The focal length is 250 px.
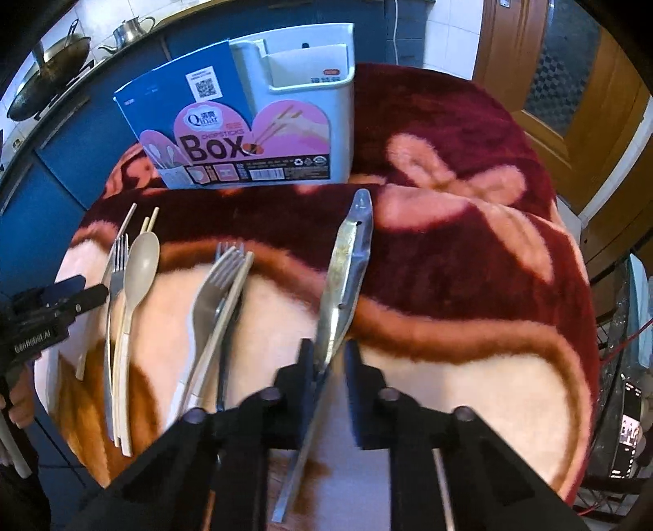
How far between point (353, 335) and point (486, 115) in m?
0.305

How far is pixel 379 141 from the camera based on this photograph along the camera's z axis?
19.8cm

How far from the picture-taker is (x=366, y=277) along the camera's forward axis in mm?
140

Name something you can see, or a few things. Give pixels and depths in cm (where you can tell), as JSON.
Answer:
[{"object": "wok", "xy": [49, 77]}, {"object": "white utensil holder", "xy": [309, 82]}, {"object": "kettle", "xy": [130, 30]}, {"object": "long steel utensil", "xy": [347, 261], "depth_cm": 12.2}, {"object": "wooden door", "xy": [571, 82]}]

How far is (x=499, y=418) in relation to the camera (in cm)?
9.8

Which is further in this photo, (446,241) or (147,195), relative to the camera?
(147,195)

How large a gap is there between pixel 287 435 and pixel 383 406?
0.105ft

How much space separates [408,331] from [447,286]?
0.036 meters

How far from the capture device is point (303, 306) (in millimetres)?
136

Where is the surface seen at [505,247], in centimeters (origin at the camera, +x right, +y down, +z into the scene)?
(12.1, -2.4, 13.7)

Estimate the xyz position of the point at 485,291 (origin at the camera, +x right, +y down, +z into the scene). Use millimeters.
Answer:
(94, 5, 128)

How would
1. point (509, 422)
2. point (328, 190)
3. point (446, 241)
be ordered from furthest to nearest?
point (328, 190) → point (446, 241) → point (509, 422)

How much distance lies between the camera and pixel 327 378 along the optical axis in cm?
11.8

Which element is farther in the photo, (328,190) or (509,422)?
(328,190)

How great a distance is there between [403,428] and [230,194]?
7.56 inches

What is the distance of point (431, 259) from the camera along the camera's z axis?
0.460 feet

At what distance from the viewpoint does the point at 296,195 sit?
171 mm

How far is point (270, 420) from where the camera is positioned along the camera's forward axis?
2.74 inches
